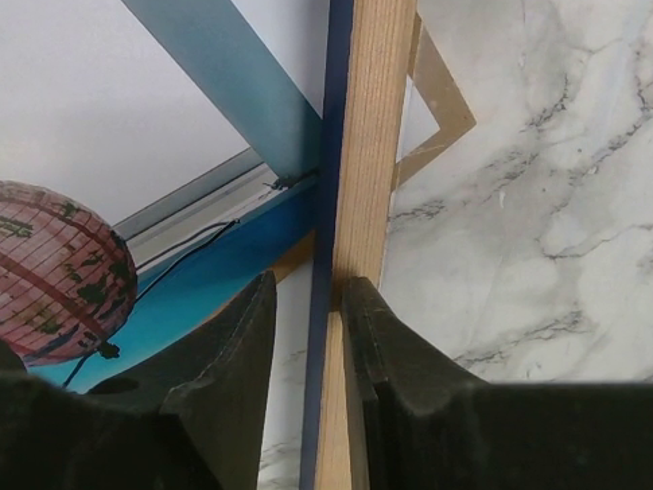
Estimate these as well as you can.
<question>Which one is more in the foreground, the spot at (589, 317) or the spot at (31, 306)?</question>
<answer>The spot at (31, 306).</answer>
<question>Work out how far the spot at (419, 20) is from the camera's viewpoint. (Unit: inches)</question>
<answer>5.5 in.</answer>
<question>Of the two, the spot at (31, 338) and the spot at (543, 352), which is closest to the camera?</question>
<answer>The spot at (31, 338).</answer>
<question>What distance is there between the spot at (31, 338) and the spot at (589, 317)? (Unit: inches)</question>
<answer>8.3 in.</answer>
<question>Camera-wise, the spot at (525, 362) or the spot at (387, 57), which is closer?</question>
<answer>The spot at (387, 57).</answer>
